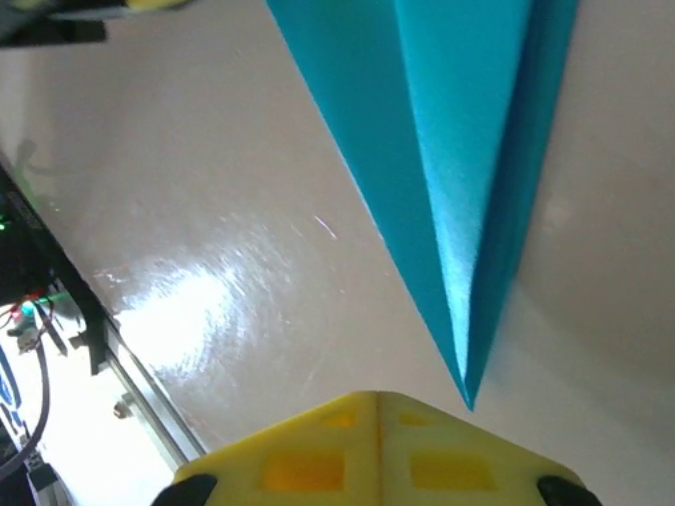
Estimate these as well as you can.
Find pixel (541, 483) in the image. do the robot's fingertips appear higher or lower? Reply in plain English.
In the image, the robot's fingertips appear higher than pixel (541, 483).
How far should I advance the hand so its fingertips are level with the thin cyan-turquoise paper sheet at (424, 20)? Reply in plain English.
Close to 1.2 inches.
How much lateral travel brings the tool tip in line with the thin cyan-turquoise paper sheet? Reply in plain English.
Around 0.3 inches right.
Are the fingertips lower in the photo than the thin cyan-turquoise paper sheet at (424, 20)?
Yes.
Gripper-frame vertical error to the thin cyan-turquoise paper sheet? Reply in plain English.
Roughly 2.5 inches up.
